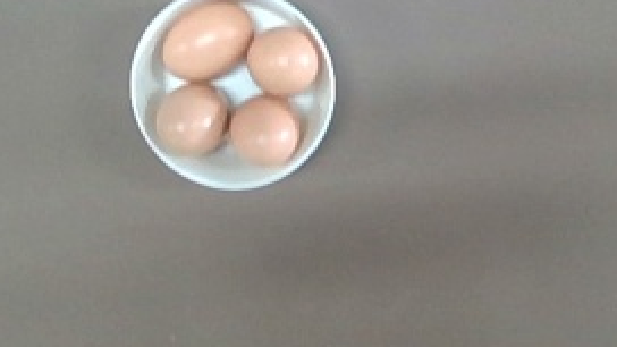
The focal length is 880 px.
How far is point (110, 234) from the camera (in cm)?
57.6
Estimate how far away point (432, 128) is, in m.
0.563
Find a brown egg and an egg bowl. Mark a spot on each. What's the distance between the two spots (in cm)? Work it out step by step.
Brown egg: at (207, 41), depth ≈ 51.5 cm
Egg bowl: at (223, 171), depth ≈ 52.7 cm
Difference in the image plane ≈ 7.7 cm
Depth difference = 52.7 - 51.5 = 1.2 cm
Distance = √(difference in the image plane² + depth difference²) = √(7.7² + 1.2²) = 7.8 cm
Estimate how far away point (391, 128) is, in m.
0.563
